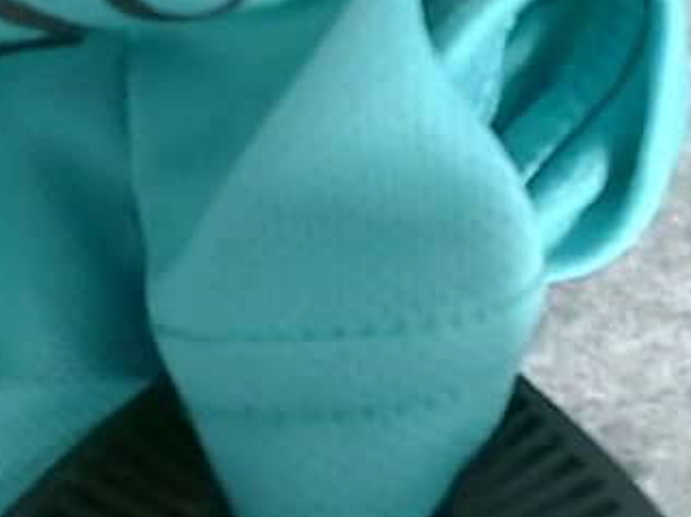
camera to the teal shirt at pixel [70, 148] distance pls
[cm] Around 11.4cm.
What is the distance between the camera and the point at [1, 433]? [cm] Around 12.5cm.
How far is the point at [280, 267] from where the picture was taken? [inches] Around 3.5in.
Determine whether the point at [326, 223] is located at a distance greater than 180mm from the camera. No.
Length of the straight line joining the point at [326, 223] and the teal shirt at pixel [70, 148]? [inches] Around 1.5in.
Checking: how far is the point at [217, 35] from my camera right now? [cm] Around 9.7cm.
